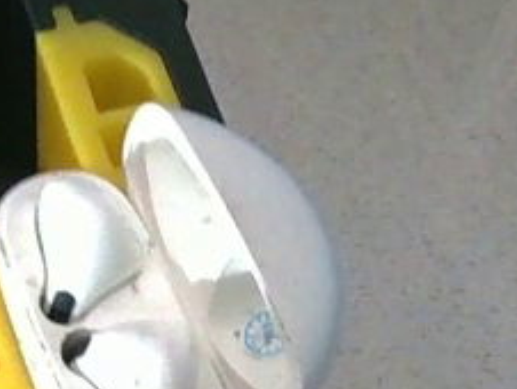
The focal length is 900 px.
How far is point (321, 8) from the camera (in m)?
0.72
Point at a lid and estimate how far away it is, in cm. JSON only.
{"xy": [220, 284], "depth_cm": 11.7}
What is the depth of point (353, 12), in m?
0.72
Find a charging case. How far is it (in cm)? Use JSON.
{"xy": [213, 211], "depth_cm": 11.7}
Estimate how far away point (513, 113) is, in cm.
65.1
